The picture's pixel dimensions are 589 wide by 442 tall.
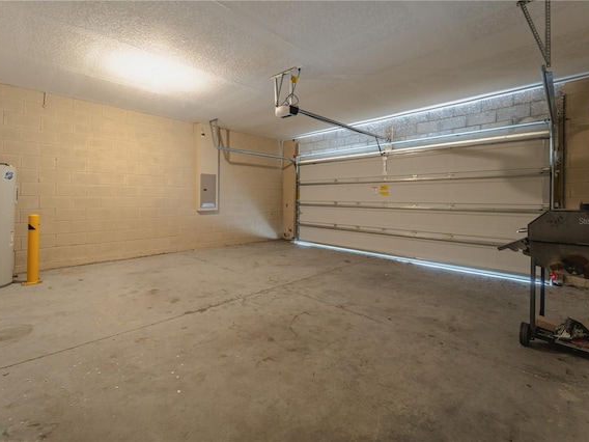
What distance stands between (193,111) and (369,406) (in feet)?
16.7

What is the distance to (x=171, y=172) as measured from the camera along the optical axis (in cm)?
555

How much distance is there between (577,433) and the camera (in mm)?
1402

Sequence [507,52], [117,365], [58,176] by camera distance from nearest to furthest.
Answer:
[117,365], [507,52], [58,176]

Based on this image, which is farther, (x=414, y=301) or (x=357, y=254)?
(x=357, y=254)

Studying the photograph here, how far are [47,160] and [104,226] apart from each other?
48.9 inches

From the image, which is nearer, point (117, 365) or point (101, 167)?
point (117, 365)

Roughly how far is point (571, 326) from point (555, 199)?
231cm

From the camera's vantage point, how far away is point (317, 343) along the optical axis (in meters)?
2.18

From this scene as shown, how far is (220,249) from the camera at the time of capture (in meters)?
6.02

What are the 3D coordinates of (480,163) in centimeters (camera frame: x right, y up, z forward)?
(276, 86, 444)

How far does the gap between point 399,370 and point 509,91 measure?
4222mm

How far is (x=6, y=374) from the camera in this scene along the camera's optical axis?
1.69m

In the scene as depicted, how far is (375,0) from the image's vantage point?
7.47 feet

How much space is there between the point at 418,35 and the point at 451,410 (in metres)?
2.99

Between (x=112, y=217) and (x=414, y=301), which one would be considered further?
(x=112, y=217)

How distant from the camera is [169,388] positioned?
1617 millimetres

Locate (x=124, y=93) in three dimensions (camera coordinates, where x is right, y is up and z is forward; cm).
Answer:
(-249, 186, 418)

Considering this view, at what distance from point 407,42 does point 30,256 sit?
16.0ft

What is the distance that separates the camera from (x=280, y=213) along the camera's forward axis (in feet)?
25.0

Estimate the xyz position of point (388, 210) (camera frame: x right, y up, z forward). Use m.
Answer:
(1.74, 0.20, 5.52)

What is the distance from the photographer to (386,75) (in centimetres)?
363

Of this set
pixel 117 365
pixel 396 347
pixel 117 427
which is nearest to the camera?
pixel 117 427
